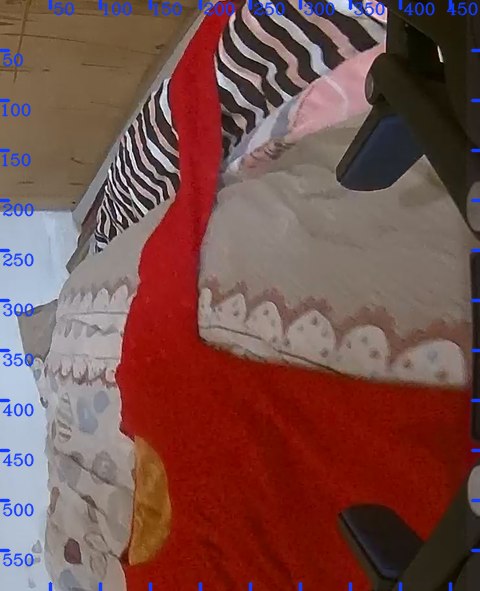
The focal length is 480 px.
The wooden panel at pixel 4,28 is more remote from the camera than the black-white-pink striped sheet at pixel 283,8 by 28 centimetres.
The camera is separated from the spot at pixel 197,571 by 41 centimetres.
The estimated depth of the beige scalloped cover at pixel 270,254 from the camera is 35 centimetres.
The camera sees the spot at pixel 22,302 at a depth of 137 centimetres.
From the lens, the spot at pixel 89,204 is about 128 centimetres away.
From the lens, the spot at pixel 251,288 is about 36 centimetres away.
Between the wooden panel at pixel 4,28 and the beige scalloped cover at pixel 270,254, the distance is 62 centimetres.
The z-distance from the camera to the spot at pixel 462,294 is 20 centimetres.
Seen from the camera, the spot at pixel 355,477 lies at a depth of 24 centimetres.
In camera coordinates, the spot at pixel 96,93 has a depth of 87 centimetres.
